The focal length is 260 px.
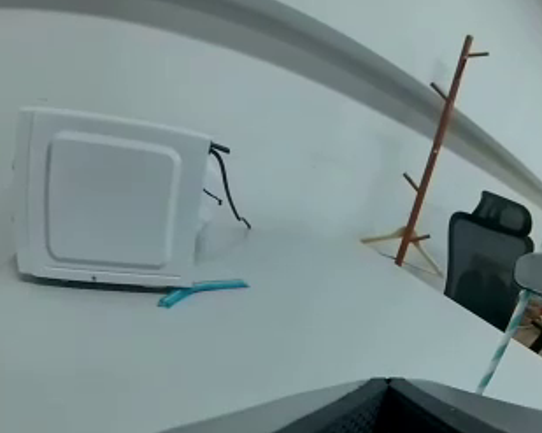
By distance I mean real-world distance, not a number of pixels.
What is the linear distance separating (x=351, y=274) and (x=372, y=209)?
620 millimetres

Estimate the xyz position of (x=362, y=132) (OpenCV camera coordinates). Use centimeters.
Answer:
(37.3, -37.9, 110.4)

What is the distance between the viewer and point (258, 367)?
0.318m

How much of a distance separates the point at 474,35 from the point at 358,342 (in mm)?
1491

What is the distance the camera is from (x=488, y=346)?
37.0 cm

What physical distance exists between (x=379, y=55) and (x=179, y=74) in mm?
703

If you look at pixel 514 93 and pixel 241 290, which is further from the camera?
pixel 514 93

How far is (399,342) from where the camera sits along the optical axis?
0.386 meters

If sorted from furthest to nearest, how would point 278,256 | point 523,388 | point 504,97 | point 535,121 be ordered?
1. point 535,121
2. point 504,97
3. point 278,256
4. point 523,388

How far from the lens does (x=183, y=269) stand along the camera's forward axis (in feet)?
1.474

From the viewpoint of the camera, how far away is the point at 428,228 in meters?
1.305

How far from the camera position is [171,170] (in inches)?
15.89

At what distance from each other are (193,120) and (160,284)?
68.0cm

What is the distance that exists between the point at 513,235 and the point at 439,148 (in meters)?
0.620

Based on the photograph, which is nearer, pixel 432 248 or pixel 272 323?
pixel 272 323

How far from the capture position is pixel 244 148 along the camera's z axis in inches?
40.22

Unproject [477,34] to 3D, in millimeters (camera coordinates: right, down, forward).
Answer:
(911, -984, 934)

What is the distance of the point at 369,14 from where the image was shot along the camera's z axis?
2.747ft

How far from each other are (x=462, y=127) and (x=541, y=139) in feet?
2.807

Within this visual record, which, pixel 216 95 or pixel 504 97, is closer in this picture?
pixel 216 95

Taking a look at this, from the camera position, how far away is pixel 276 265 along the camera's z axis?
0.659 meters

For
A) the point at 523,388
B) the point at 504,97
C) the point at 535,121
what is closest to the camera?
the point at 523,388

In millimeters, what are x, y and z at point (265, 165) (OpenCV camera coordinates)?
(-23, -192, 1051)
